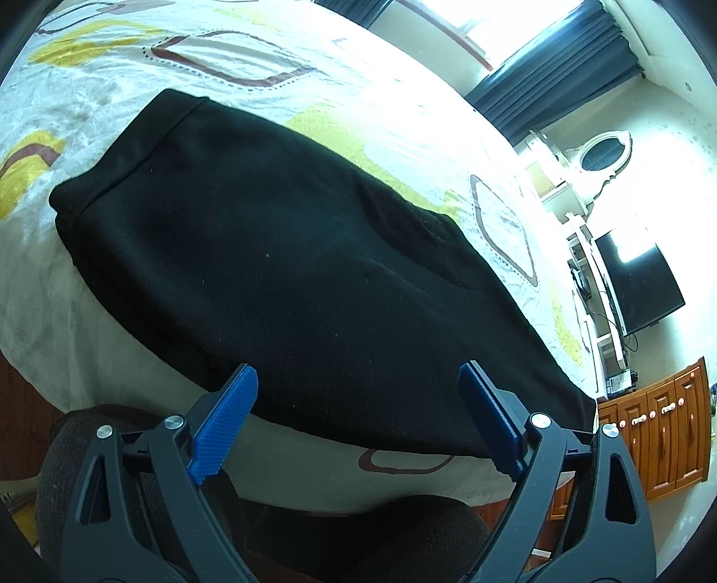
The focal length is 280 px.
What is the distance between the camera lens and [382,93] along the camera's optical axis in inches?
17.51

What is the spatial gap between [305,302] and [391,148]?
28.2 centimetres

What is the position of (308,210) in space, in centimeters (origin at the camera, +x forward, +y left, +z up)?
(17.7, 3.3, 5.3)

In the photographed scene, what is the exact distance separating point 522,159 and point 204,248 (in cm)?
313.0

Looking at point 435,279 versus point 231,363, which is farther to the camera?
point 435,279

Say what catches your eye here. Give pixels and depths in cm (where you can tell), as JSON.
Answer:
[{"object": "bed", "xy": [278, 63], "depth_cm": 29.5}, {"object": "oval mirror", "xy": [601, 155]}, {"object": "dark television", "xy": [641, 280]}]

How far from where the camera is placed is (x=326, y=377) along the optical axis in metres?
0.138

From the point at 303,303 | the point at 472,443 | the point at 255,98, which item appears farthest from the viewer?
the point at 255,98

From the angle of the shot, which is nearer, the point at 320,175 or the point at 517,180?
the point at 320,175

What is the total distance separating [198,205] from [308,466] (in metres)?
0.180

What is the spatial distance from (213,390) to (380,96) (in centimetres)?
53.6

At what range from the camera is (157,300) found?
0.100m

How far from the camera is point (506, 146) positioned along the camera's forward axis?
120.1 cm

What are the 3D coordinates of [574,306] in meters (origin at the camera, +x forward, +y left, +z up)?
(0.662, -0.672, -0.053)

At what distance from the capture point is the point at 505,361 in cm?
25.8

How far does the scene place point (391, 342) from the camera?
0.577 ft

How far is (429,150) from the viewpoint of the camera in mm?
420

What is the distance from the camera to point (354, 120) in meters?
0.318
